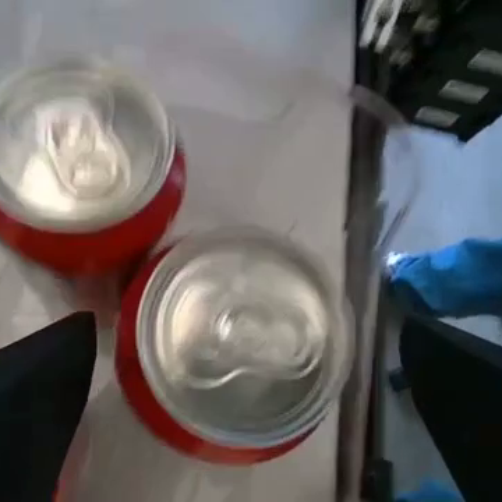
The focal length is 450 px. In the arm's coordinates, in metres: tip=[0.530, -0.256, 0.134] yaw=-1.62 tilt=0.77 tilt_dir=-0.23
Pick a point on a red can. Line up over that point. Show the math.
Red can: at (74, 169)
Spot straight below the gripper: (234, 334)
Error right in the picture: about -0.042 m
Error up in the picture: about 0.042 m
Picture right, in the arm's axes = (cos(yaw), sin(yaw)) = (cos(-1.62), sin(-1.62)) = (-0.049, -0.999)
Picture up, in the arm's axes = (-sin(yaw), cos(yaw)) = (0.999, -0.049)
Move = error right * picture right + error up * picture up = -0.042 * (-0.049, -0.999) + 0.042 * (0.999, -0.049) = (0.044, 0.040) m
New position = tip + move = (0.530, -0.256) + (0.044, 0.040) = (0.574, -0.216) m
Distance to move = sqrt(0.044^2 + 0.040^2) = 0.059 m
Lined up already (within 0.02 m)? 0.059 >= 0.02, so no
